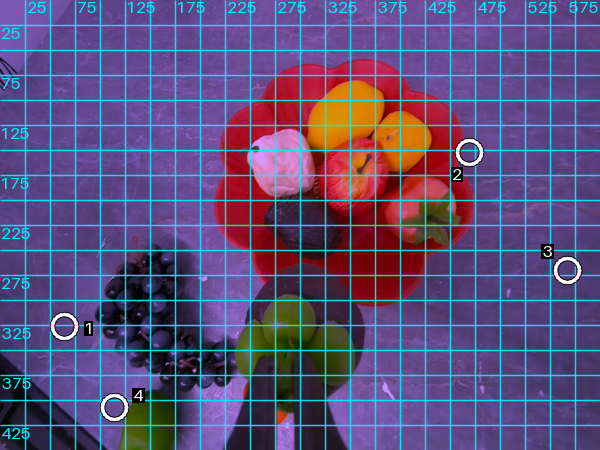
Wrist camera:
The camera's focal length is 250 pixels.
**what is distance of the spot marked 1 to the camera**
0.287 m.

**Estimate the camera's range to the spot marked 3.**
0.268 m.

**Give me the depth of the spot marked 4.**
0.262 m.

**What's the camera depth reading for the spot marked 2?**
0.305 m.

